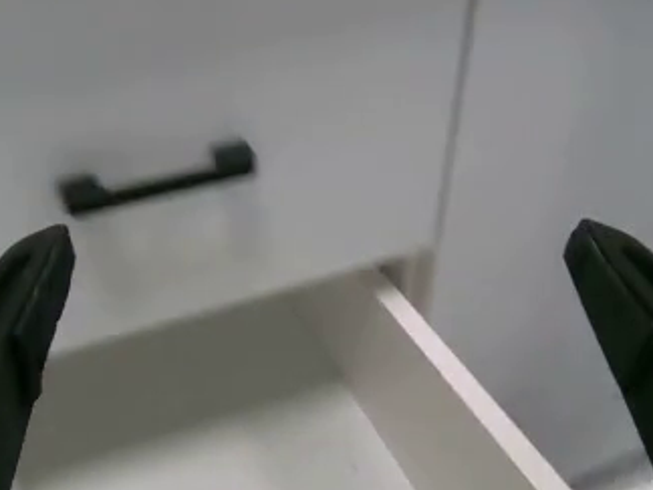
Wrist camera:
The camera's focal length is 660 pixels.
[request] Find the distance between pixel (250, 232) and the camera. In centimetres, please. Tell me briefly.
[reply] 39.4 cm from the camera.
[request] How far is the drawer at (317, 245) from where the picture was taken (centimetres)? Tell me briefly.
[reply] Close to 42.2 cm.
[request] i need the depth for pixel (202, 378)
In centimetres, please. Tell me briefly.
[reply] 59.4 cm from the camera.
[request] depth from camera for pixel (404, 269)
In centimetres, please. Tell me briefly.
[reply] 49.5 cm or so.
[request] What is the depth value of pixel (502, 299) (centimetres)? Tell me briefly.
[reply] Estimated at 54.7 cm.
